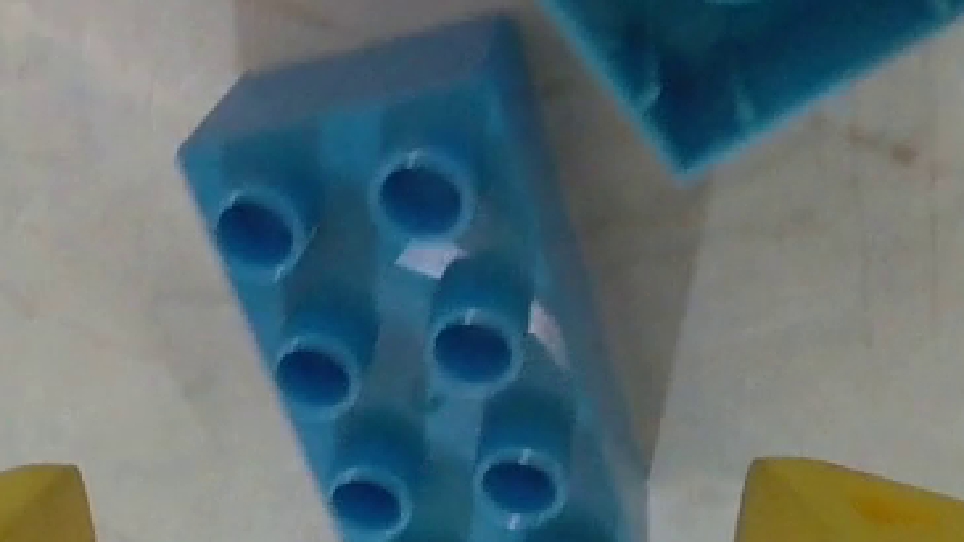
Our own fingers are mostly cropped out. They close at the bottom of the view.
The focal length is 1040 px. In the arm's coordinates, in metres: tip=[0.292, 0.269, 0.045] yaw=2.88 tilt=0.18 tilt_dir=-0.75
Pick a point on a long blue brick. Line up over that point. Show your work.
Long blue brick: at (421, 360)
Spot straight below the gripper: (430, 429)
Gap right in the picture: about -0.001 m
Gap up in the picture: about 0.008 m
Picture right, in the arm's axes = (cos(yaw), sin(yaw)) = (cos(2.88), sin(2.88)) = (-0.966, 0.259)
Picture up, in the arm's axes = (-sin(yaw), cos(yaw)) = (-0.259, -0.966)
Move = gap right * picture right + gap up * picture up = -0.001 * (-0.966, 0.259) + 0.008 * (-0.259, -0.966) = (-0.001, -0.008) m
New position = tip + move = (0.292, 0.269) + (-0.001, -0.008) = (0.291, 0.261) m
Length of the move = sqrt((-0.001)^2 + (-0.008)^2) = 0.008 m
Already lined up (within 0.02 m)? 0.008 < 0.02, so yes
